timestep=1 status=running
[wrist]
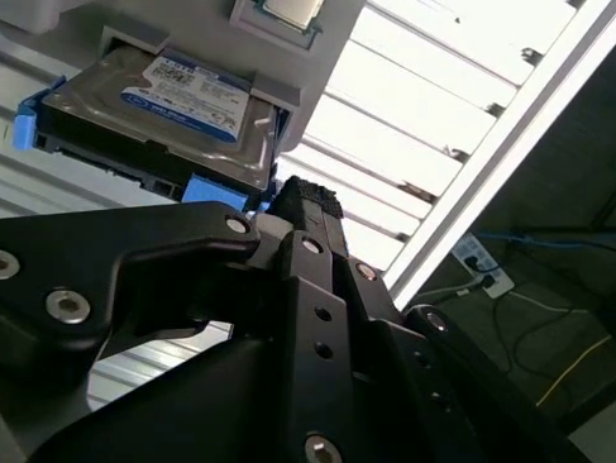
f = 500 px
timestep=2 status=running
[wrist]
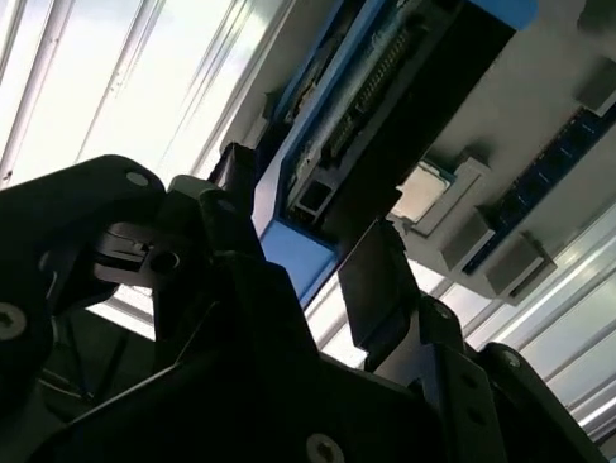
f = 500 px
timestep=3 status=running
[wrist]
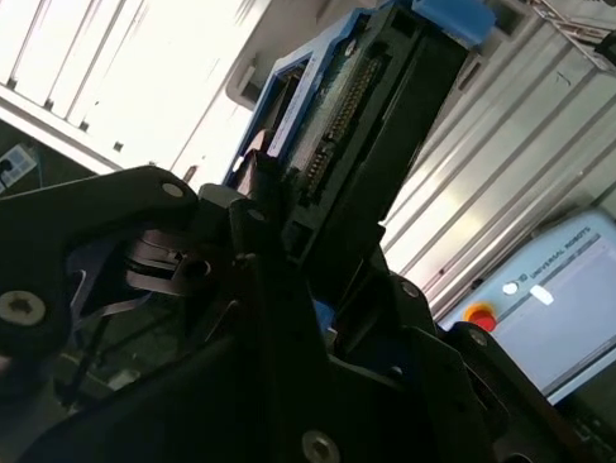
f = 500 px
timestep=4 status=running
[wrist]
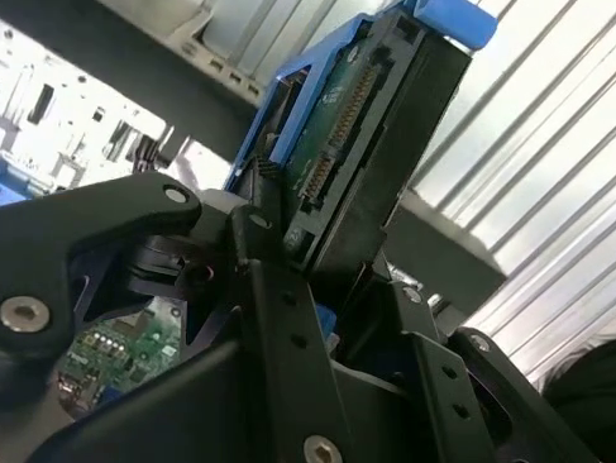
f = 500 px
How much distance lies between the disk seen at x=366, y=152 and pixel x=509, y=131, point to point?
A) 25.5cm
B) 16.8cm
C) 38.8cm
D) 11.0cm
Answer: C) 38.8cm
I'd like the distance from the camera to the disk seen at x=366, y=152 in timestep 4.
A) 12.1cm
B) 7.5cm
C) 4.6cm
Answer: A) 12.1cm
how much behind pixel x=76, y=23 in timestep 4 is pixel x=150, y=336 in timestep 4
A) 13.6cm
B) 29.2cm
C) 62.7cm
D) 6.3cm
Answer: B) 29.2cm
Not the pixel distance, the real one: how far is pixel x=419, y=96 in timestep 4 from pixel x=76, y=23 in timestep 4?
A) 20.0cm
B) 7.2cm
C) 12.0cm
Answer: A) 20.0cm
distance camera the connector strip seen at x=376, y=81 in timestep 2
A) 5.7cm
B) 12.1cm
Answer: B) 12.1cm
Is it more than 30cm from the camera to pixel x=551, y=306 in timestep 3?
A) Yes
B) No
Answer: A) Yes
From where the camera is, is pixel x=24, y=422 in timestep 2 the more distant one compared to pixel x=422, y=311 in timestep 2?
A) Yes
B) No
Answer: B) No
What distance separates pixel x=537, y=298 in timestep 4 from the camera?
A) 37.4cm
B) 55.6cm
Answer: B) 55.6cm
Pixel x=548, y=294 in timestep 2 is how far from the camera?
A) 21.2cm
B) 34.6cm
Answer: B) 34.6cm
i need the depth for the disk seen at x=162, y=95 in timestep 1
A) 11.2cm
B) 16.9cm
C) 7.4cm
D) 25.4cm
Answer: D) 25.4cm
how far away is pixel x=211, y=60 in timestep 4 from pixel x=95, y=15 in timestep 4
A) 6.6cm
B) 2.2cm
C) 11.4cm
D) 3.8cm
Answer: A) 6.6cm
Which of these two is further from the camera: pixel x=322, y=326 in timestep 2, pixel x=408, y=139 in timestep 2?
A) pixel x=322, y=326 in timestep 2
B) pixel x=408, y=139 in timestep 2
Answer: A) pixel x=322, y=326 in timestep 2
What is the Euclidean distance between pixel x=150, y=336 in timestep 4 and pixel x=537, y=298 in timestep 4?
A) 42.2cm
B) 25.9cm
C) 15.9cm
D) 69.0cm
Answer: A) 42.2cm
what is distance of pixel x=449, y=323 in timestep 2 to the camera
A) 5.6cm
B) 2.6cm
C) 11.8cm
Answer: C) 11.8cm
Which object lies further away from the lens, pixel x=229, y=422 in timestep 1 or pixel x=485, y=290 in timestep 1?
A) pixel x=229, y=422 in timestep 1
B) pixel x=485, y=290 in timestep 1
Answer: B) pixel x=485, y=290 in timestep 1
